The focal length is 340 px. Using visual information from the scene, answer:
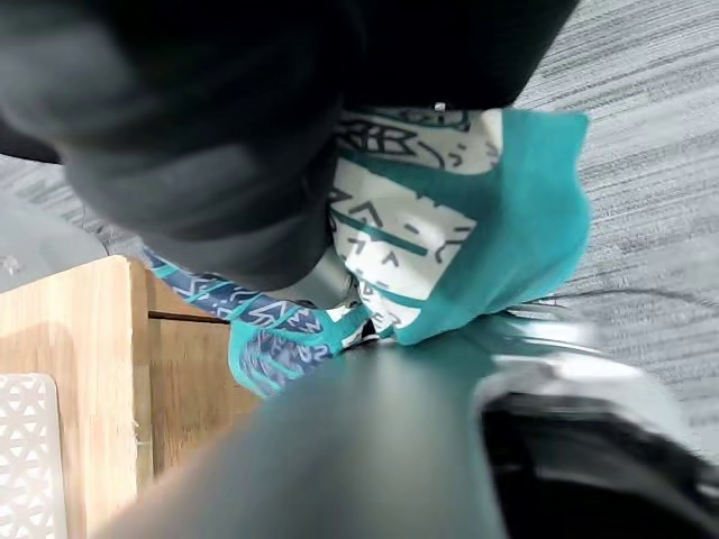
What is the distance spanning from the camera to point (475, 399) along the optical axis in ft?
0.255

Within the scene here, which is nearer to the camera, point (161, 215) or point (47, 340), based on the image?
point (161, 215)

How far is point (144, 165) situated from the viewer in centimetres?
5.5

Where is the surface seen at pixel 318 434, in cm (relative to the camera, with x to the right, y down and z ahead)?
(-0.7, 3.3, 7.5)

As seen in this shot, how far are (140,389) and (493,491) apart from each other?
27.6cm

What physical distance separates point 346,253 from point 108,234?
3.543 feet

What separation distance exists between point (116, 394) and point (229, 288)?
0.677 ft

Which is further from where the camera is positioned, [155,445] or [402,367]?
[155,445]

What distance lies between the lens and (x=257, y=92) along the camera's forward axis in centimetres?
5.0

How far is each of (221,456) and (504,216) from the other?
88 millimetres

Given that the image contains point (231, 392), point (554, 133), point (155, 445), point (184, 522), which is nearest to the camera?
point (184, 522)

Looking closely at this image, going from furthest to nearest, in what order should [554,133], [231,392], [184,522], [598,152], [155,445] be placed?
[598,152], [231,392], [155,445], [554,133], [184,522]

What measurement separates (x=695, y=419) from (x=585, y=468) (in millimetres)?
672

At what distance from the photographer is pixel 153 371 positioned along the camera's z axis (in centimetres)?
27.4

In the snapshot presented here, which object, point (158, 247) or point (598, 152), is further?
point (598, 152)

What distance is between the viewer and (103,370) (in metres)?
0.264

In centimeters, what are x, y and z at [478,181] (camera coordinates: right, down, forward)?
(3.0, -2.4, 8.0)

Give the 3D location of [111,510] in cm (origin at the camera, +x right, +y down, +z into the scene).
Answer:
(-17.2, 16.5, 24.3)

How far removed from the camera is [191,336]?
1.046 feet

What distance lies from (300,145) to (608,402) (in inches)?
3.72

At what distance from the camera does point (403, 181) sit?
78 mm

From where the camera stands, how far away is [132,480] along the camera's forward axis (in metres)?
0.241

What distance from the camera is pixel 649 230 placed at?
57.3 cm
